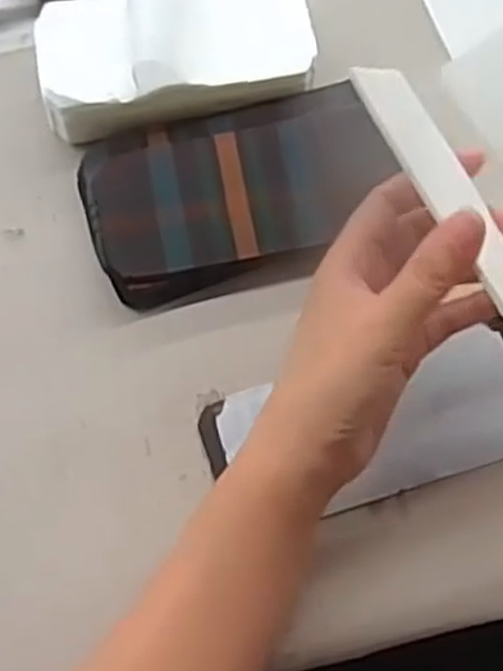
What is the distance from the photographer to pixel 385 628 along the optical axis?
0.387 meters

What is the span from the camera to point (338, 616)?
39.1 centimetres

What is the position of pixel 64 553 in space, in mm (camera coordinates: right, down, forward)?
(-88, 103, 403)

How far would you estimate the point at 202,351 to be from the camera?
0.433 meters

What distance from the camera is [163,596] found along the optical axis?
1.100ft

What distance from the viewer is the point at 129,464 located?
418mm

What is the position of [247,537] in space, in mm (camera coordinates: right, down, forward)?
(-1, 80, 336)

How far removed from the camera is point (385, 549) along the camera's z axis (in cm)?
39.8

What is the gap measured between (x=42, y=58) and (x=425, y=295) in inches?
10.37

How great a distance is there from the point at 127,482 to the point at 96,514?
2.1cm

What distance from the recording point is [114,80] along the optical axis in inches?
17.85

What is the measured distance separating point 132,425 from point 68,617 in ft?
0.310

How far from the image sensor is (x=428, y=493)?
40.3cm

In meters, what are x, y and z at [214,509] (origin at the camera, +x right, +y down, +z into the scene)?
(-0.015, 0.069, 0.338)

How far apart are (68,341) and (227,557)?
15.9 cm

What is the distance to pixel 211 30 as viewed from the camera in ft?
1.515

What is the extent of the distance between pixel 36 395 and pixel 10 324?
4.2 centimetres

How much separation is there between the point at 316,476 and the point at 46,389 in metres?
0.160
